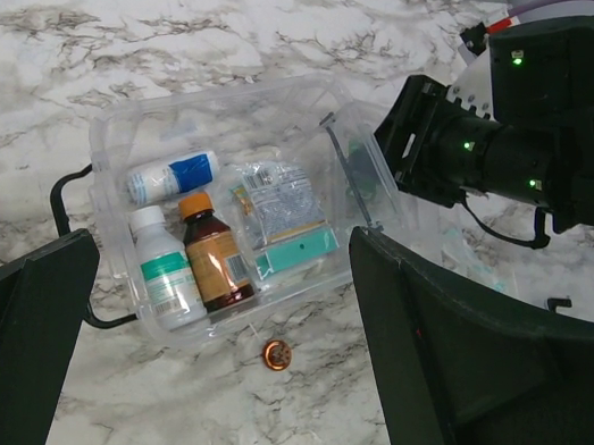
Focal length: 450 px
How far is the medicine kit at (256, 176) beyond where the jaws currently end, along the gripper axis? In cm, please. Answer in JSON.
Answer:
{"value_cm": 18.2}
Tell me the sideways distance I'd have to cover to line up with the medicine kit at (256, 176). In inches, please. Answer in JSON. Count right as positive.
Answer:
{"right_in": 0.8}
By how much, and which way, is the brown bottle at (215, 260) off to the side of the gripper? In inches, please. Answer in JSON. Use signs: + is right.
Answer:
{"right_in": -0.6}
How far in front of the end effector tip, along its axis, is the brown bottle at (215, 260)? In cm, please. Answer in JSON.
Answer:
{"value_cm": 10.4}
